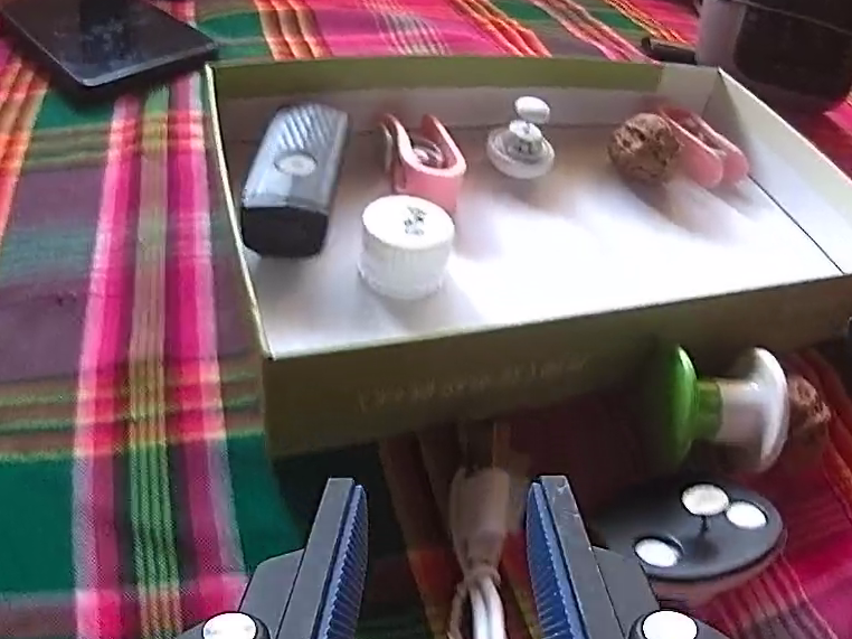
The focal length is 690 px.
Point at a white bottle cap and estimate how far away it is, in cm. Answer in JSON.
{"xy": [404, 256], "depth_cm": 19.4}
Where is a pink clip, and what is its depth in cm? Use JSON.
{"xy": [423, 166], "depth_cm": 22.7}
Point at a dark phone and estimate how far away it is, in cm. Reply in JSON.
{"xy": [100, 39], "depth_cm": 29.2}
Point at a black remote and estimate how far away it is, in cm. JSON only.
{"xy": [286, 201], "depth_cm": 19.3}
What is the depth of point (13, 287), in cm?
18.5
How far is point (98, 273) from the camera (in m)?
0.195
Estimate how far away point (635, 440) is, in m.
0.182
